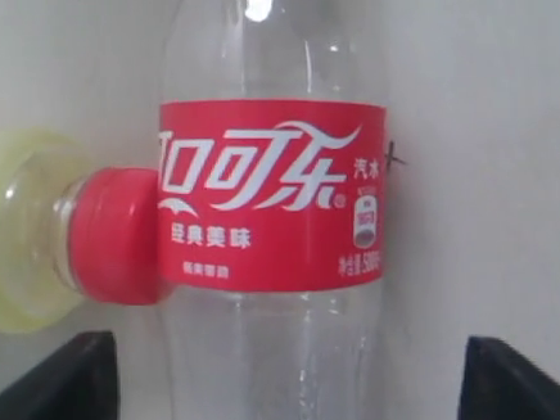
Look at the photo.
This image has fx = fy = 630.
1. I need the approach-axis distance from the fingertips to the bottle at (x=272, y=112).
The bottle at (x=272, y=112): 1.4 in.
2. How far must I translate sideways so my jaws align with the bottle at (x=272, y=112)?
0.2 in left or so.
3. How far above or below the gripper's pointing line does the bottle at (x=272, y=112) sit in the in-hand camera?
1.7 in up in the tool frame.
